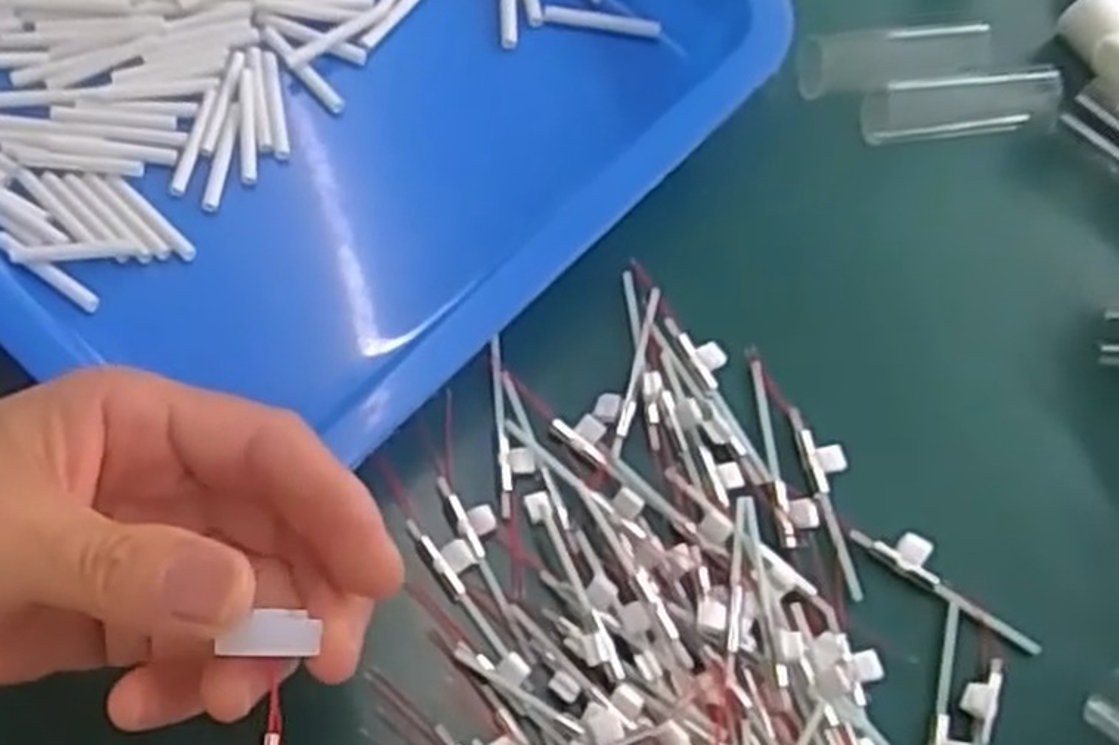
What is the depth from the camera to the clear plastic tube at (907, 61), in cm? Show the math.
Edge pixels: (795, 70), (992, 48)
Real size parallel to the image plane ≈ 6.5 cm
Apparent size = sqrt((992 - 795)^2 + (70 - 48)^2) = 198 px
Focal length ≈ 1130 px
Distance = focal length * real size / apparent size = 1130 * 6.5 / 198 = 37.1 cm
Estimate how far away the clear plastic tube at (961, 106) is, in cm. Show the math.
Edge pixels: (859, 116), (1062, 96)
Real size parallel to the image plane ≈ 6.8 cm
Apparent size = sqrt((1062 - 859)^2 + (116 - 96)^2) = 204 px
Distance = focal length * real size / apparent size = 1130 * 6.8 / 204 = 37.7 cm
